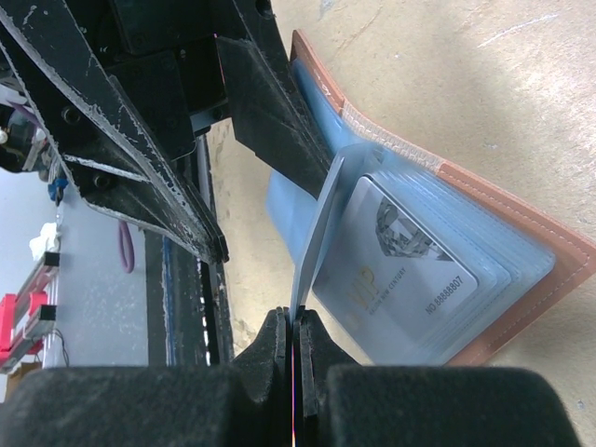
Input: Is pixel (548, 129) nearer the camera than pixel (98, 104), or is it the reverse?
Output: pixel (98, 104)
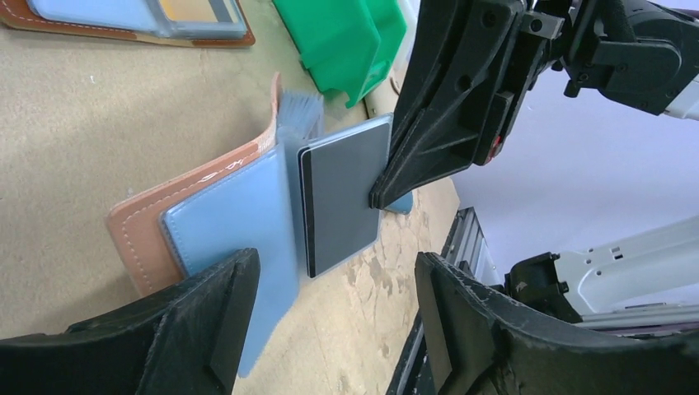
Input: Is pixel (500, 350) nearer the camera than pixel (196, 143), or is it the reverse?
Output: pixel (500, 350)
